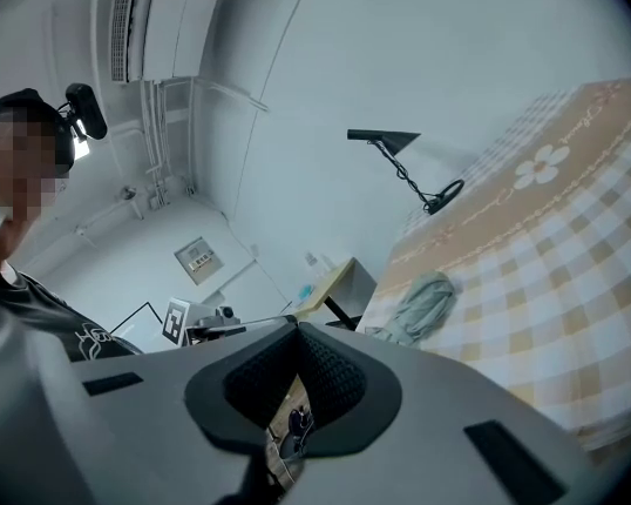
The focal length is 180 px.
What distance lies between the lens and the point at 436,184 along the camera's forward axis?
863 mm

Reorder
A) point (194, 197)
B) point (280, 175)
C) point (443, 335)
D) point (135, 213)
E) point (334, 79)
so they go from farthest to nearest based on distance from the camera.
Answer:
point (194, 197), point (135, 213), point (280, 175), point (334, 79), point (443, 335)

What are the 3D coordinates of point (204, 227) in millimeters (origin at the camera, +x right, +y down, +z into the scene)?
(-1624, -353, 2289)

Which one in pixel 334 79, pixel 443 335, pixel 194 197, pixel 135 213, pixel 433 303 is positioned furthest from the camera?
pixel 194 197

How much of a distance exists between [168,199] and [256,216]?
158.0 centimetres

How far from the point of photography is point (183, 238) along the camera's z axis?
2.074 metres

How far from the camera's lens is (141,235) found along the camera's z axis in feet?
5.811

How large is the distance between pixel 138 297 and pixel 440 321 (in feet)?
8.807

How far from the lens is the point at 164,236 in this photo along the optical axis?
6.373 ft

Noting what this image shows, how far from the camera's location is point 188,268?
6.496ft

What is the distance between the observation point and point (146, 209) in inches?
73.92

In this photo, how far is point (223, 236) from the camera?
7.817ft

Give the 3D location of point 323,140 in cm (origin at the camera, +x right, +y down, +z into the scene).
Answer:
(6.4, -75.5, 106.6)

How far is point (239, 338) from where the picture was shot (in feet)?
0.287

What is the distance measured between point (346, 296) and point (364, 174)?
1286 millimetres

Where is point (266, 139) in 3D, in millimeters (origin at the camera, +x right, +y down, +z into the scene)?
(-400, -956, 1285)

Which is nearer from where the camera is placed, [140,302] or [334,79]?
[334,79]

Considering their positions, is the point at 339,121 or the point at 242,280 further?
the point at 242,280

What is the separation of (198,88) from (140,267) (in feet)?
7.452

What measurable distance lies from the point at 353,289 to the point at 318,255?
0.495 metres

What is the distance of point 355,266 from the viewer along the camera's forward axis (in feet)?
5.150

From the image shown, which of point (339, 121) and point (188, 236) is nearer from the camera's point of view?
point (339, 121)

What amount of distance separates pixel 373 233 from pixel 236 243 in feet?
6.460
